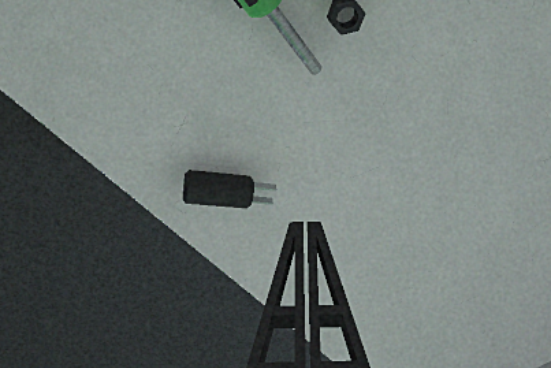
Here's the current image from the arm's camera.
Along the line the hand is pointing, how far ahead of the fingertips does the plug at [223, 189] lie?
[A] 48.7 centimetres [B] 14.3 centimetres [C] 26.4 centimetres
B
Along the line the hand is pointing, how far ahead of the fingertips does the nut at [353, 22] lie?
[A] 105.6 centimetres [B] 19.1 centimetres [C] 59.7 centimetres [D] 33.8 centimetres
B
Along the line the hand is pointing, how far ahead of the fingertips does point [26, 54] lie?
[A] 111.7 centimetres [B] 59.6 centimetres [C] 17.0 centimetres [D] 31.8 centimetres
C
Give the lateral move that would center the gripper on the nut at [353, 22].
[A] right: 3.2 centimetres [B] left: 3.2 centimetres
A
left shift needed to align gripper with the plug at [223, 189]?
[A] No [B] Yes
B
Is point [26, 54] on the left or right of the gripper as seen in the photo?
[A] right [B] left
B
